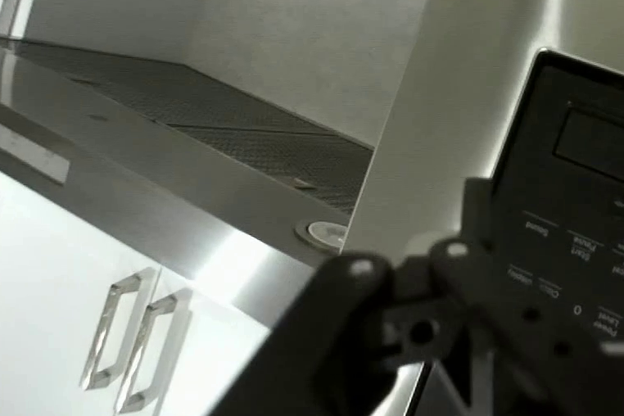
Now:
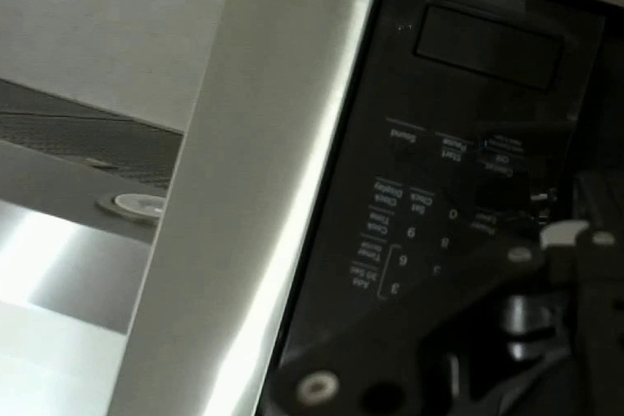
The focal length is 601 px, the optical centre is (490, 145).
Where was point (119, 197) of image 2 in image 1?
[312, 225]
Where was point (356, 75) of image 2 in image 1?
[500, 168]
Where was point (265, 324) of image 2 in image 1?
[402, 380]
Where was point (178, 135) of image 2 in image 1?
[368, 156]
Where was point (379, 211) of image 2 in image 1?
hidden
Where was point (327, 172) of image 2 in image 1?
hidden
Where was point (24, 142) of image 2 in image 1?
[250, 159]
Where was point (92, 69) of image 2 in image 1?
[308, 88]
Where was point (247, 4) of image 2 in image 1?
[414, 97]
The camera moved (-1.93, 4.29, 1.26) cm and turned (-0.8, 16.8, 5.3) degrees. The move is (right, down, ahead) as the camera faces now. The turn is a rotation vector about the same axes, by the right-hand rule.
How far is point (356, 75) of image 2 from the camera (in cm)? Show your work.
In image 1: (500, 168)
Lens distortion: small
Without the rotation = (500, 168) rotated by (0.8, -16.8, -5.3) degrees = (322, 168)
Parallax in y = 168 - 75 = 93 px
Pixels from centre = 168 - 145 = 23 px
Depth = (focal length × move down - pixels from centre × move ahead) / parallax = (601 × 4.29 - 23 × 1.26) / 93 = (2578.29 - 28.98) / 93 = 2549.31 / 93 = 27.4 cm
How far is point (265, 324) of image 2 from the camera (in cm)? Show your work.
In image 1: (402, 380)
Lens distortion: small
Without the rotation = (402, 380) rotated by (0.8, -16.8, -5.3) degrees = (234, 406)
Parallax in y = 406 - 324 = 82 px
Pixels from centre = 406 - 145 = 261 px
Depth = (focal length × move down - pixels from centre × move ahead) / parallax = (601 × 4.29 - 261 × 1.26) / 82 = (2578.29 - 328.86) / 82 = 2249.43 / 82 = 27.4 cm
